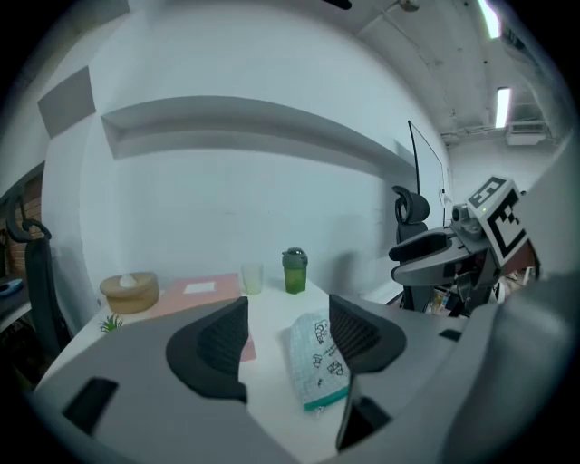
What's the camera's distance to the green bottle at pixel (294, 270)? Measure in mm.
434mm or so.
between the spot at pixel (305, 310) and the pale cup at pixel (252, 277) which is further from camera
I'd go with the pale cup at pixel (252, 277).
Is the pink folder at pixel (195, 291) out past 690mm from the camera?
Nope.
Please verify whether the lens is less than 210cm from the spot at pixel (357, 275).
Yep.
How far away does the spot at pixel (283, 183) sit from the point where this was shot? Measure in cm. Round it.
Roughly 65cm from the viewpoint.
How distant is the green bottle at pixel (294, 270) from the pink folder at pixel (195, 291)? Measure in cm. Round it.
I'd say 31cm.
